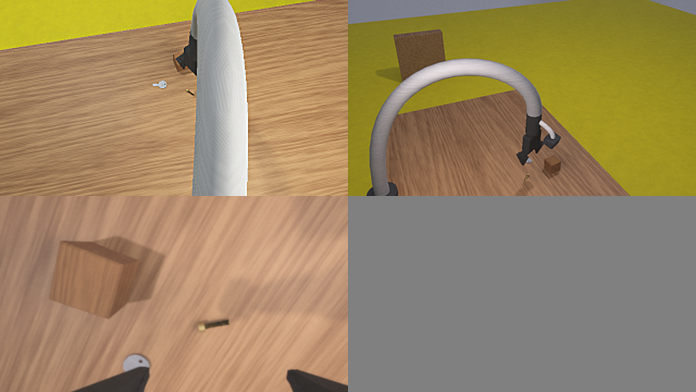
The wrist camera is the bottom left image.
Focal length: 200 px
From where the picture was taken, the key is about 191 millimetres away.
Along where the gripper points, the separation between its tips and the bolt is 80 millimetres.
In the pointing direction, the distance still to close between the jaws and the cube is 41 millimetres.
